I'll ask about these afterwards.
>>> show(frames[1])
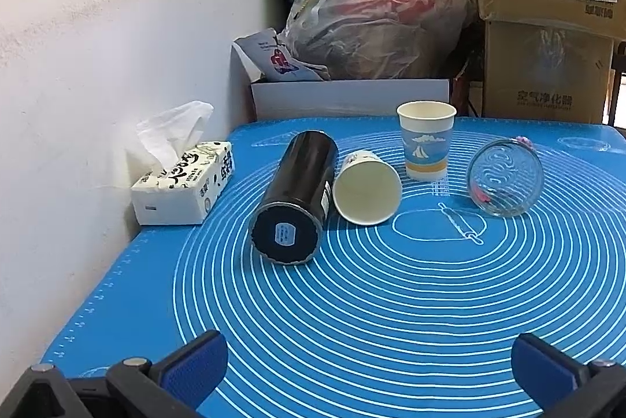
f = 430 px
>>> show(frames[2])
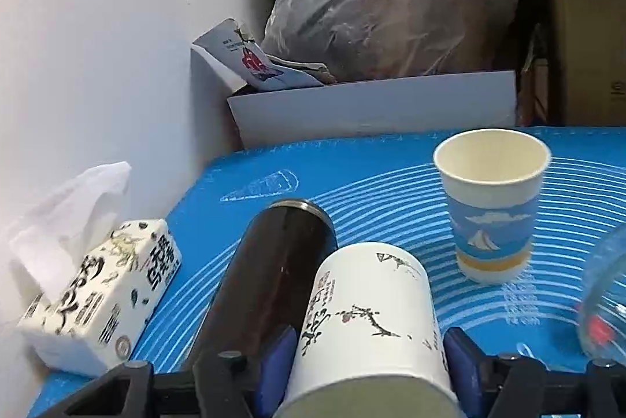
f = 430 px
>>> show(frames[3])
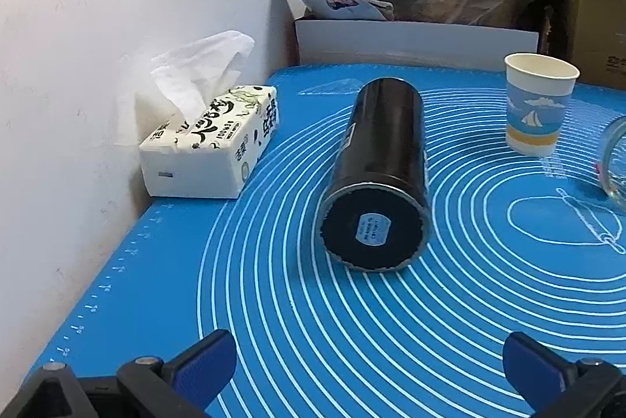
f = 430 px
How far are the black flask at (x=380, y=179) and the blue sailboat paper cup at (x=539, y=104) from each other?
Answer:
Approximately 0.201 m.
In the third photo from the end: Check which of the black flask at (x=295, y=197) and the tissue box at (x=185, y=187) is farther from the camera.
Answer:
I'd go with the tissue box.
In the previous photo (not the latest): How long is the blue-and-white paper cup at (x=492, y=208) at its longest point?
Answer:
0.100 m, roughly.
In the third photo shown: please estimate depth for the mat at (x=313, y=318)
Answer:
Roughly 0.249 m.
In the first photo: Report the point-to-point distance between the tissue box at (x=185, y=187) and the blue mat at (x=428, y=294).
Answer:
About 0.284 m.
